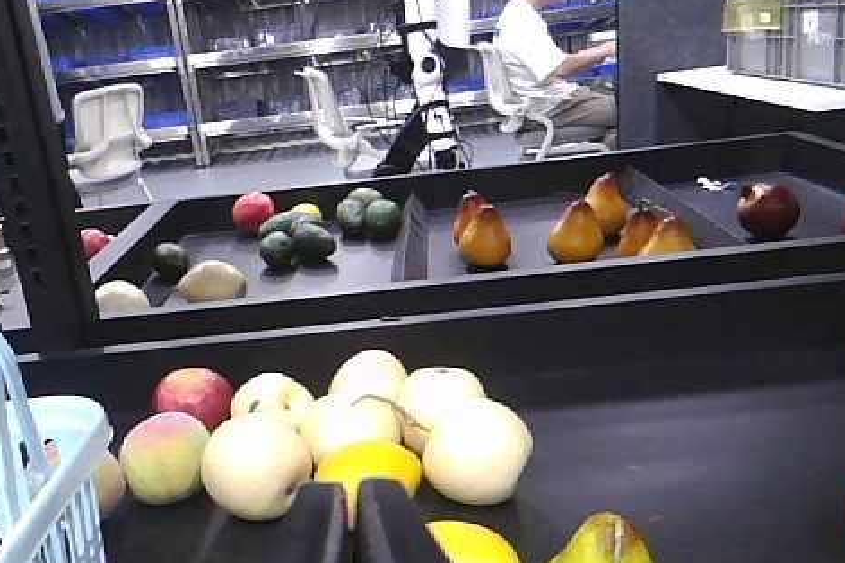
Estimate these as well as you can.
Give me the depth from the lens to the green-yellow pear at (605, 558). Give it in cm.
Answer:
Estimated at 47.9cm.
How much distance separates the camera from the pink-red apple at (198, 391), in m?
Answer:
About 0.814m.
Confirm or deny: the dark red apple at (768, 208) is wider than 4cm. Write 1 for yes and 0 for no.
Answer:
1
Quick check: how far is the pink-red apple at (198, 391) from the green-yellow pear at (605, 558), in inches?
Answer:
I get 17.2in.
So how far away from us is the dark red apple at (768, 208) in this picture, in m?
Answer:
The depth is 1.211m.
